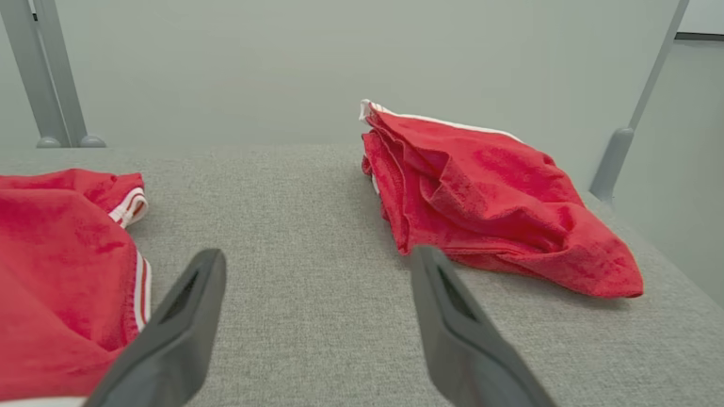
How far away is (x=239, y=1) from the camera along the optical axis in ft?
2.17

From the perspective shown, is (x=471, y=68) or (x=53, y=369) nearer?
(x=53, y=369)

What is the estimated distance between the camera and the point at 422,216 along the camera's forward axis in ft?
0.94

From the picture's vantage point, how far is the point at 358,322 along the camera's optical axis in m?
0.25

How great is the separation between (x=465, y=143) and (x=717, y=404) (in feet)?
0.67

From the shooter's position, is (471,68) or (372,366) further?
(471,68)

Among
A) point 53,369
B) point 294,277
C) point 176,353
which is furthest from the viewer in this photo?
point 294,277

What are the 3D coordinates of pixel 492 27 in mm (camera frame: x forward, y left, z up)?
(761, -199, 268)

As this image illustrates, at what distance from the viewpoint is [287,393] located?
8.09 inches

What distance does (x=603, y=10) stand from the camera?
786 mm

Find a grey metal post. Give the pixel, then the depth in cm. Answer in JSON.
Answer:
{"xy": [29, 20], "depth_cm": 61.0}

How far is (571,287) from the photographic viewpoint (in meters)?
0.28

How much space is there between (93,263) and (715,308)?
14.25 inches

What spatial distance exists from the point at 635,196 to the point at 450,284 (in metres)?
2.01

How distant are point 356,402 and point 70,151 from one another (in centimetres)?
36.1

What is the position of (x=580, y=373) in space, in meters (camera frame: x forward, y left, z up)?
(0.240, -0.107, -0.084)

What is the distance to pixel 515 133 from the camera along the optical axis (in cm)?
87.2

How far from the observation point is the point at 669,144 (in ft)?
7.36
